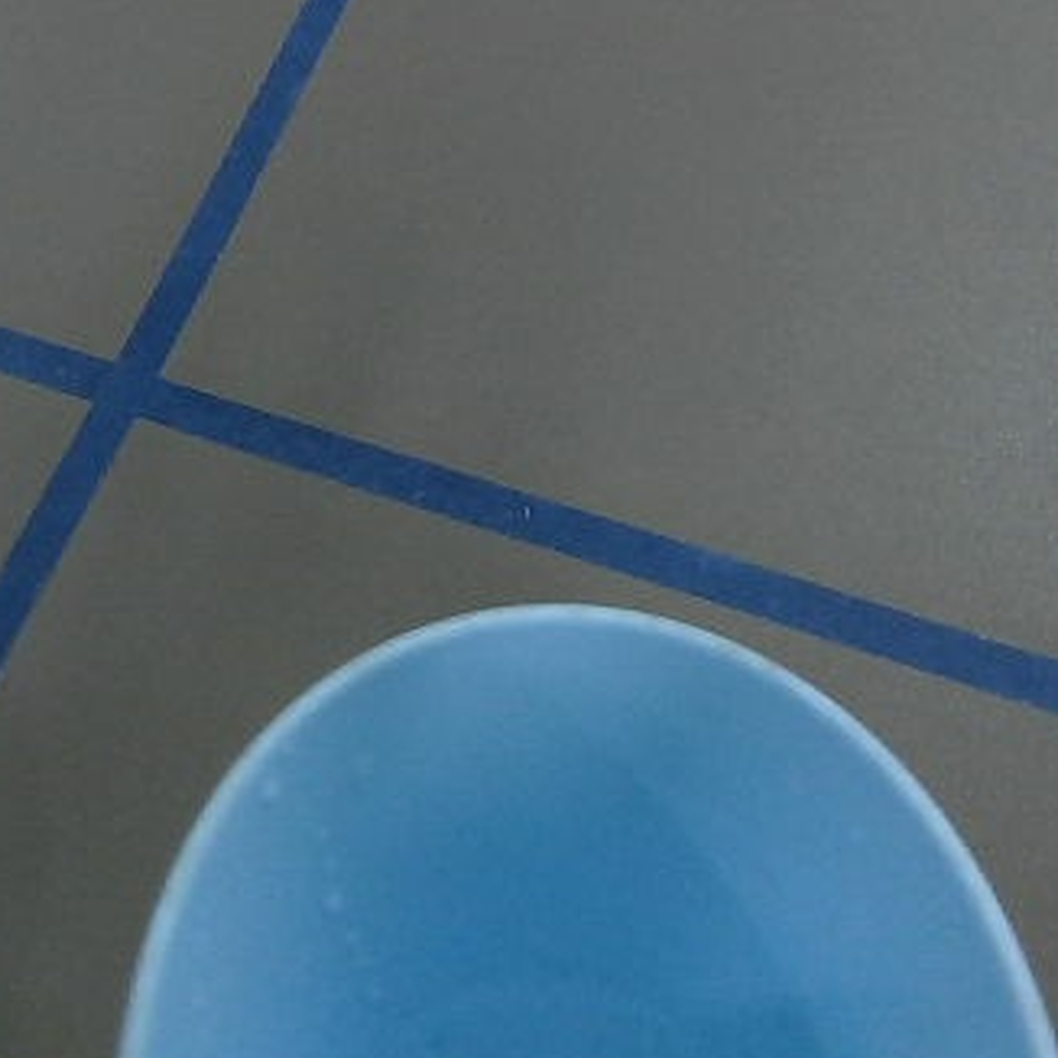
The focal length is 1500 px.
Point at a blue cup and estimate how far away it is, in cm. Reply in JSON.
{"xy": [537, 803], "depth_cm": 16.6}
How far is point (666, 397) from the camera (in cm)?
29.6
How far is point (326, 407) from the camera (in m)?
0.30
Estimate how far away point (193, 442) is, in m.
0.29
